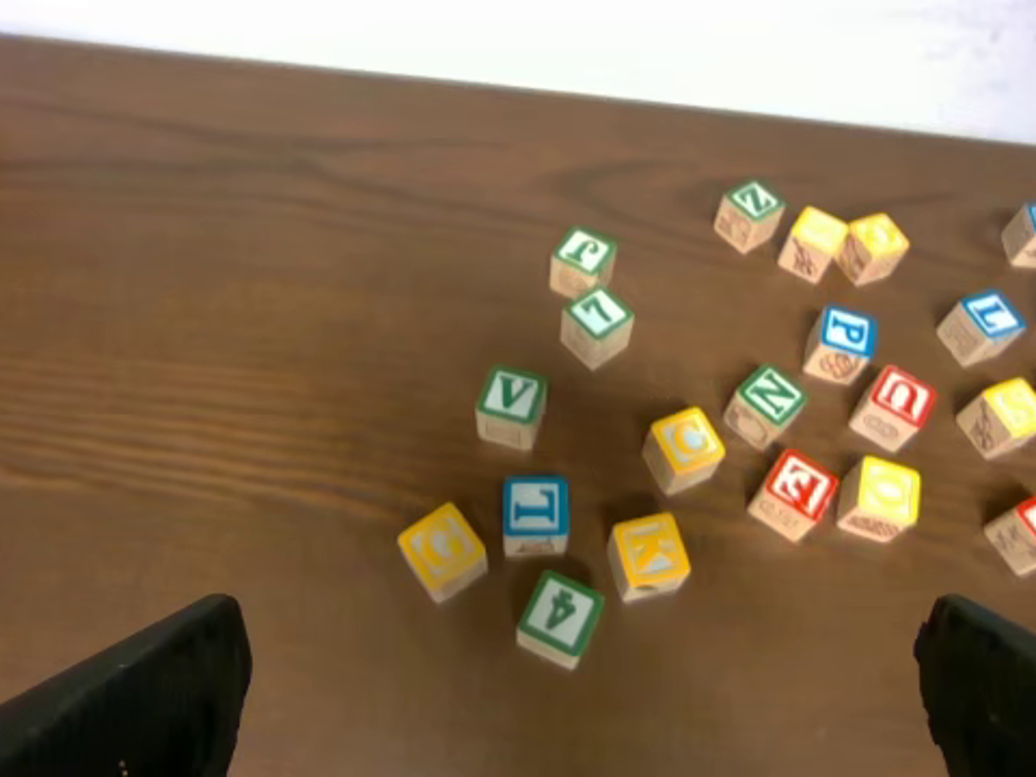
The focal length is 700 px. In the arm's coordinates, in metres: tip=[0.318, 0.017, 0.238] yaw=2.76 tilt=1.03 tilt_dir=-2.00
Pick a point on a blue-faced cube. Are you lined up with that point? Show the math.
Blue-faced cube: at (842, 337)
Where the gripper would land if lowered vertically: (522, 772)
Gap right in the picture: about 0.169 m
Gap up in the picture: about 0.218 m
Picture right, in the arm's axes = (cos(yaw), sin(yaw)) = (cos(2.76), sin(2.76)) = (-0.928, 0.372)
Picture up, in the arm's axes = (-sin(yaw), cos(yaw)) = (-0.372, -0.928)
Move = gap right * picture right + gap up * picture up = 0.169 * (-0.928, 0.372) + 0.218 * (-0.372, -0.928) = (-0.238, -0.139) m
Goal = tip + move = (0.318, 0.017) + (-0.238, -0.139) = (0.080, -0.122) m
Distance to move = sqrt((-0.238)^2 + (-0.139)^2) = 0.276 m
Lined up (within 0.02 m)? 0.276 >= 0.02, so no
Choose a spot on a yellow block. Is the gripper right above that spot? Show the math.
Yellow block: at (685, 434)
Where the gripper would land if lowered vertically: (522, 772)
Gap right in the picture: about 0.074 m
Gap up in the picture: about 0.151 m
Picture right, in the arm's axes = (cos(yaw), sin(yaw)) = (cos(2.76), sin(2.76)) = (-0.928, 0.372)
Picture up, in the arm's axes = (-sin(yaw), cos(yaw)) = (-0.372, -0.928)
Move = gap right * picture right + gap up * picture up = 0.074 * (-0.928, 0.372) + 0.151 * (-0.372, -0.928) = (-0.125, -0.113) m
Goal = tip + move = (0.318, 0.017) + (-0.125, -0.113) = (0.193, -0.096) m
Distance to move = sqrt((-0.125)^2 + (-0.113)^2) = 0.169 m
Lined up (within 0.02 m)? 0.169 >= 0.02, so no
